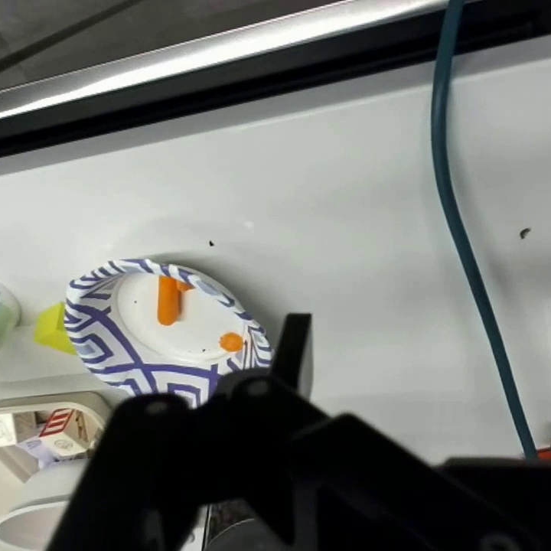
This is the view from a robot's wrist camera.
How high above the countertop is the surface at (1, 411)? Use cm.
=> 2.2 centimetres
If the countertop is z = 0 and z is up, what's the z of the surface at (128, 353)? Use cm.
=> 1.5 centimetres
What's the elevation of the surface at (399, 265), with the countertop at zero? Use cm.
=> 0.0 centimetres
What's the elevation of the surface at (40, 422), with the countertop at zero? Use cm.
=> 1.5 centimetres
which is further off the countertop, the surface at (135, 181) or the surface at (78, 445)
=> the surface at (78, 445)
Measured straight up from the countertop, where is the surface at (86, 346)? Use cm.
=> 2.9 centimetres
